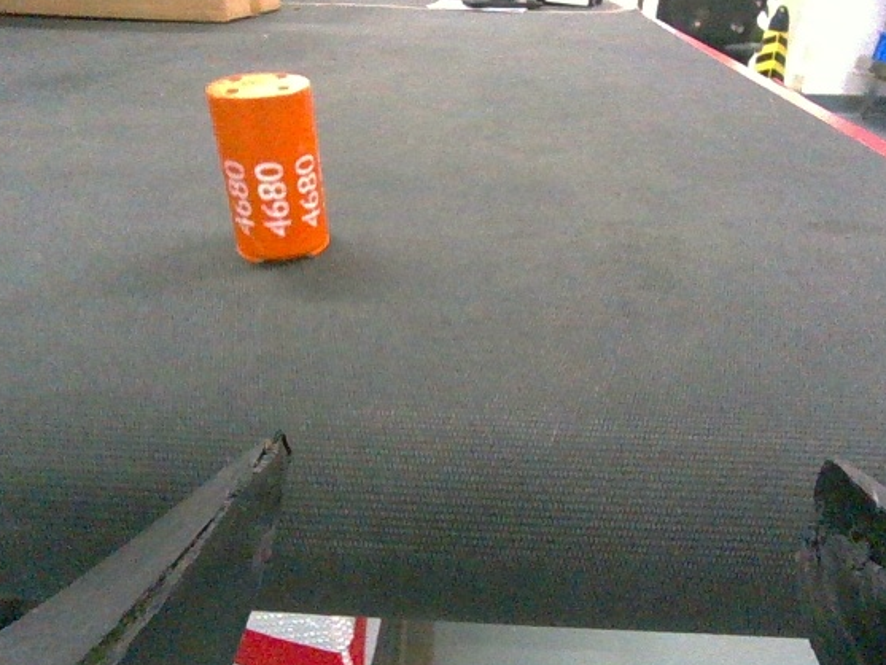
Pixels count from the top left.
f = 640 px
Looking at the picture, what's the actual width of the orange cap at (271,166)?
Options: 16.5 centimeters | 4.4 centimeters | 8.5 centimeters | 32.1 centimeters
4.4 centimeters

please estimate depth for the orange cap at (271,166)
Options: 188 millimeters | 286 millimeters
286 millimeters

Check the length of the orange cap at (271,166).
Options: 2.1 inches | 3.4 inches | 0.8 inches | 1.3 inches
3.4 inches

